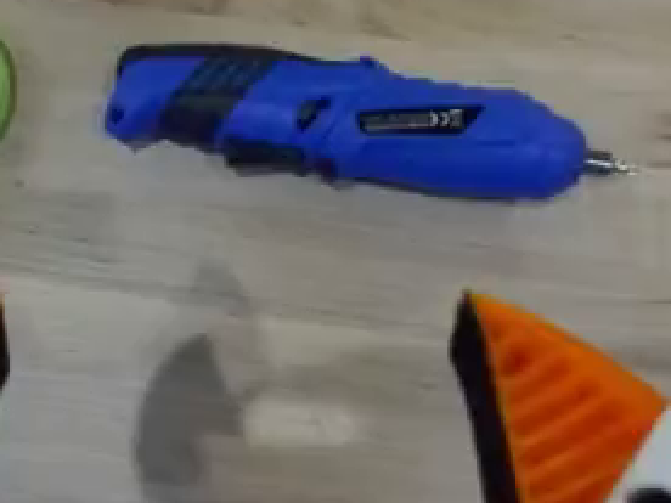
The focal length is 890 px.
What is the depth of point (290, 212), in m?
0.408
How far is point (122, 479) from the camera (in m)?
0.396
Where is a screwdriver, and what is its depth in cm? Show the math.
Pixel: (351, 120)
Edge pixels: (356, 184), (372, 58)
Size in the image = √((372 - 356)² + (184 - 58)²) = 127 px
Physical size ≈ 5.0 cm
Distance from the camera = focal length × physical size / size in the image = 890 × 5.0 / 127 = 35.0 cm
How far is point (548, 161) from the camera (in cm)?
35.1
